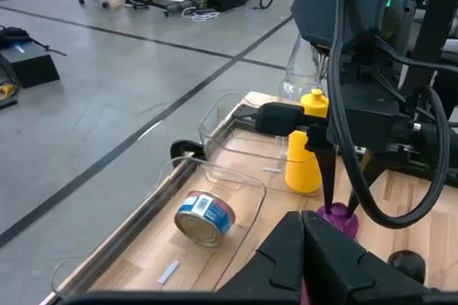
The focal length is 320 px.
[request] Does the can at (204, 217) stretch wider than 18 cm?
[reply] no
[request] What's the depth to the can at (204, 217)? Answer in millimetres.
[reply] approx. 456 mm
